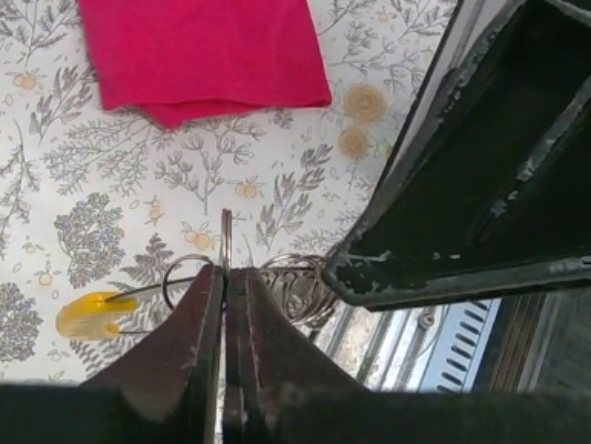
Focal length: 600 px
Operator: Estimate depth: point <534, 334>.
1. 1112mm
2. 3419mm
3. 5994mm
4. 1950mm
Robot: 1
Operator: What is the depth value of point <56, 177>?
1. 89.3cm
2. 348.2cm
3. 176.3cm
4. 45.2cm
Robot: 4
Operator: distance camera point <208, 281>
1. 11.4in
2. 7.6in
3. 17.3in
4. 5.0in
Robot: 4
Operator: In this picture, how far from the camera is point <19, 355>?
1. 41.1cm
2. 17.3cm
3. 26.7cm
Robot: 1
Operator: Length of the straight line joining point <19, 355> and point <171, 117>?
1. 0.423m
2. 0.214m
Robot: 2
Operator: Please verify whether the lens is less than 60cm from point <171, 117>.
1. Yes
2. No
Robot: 1
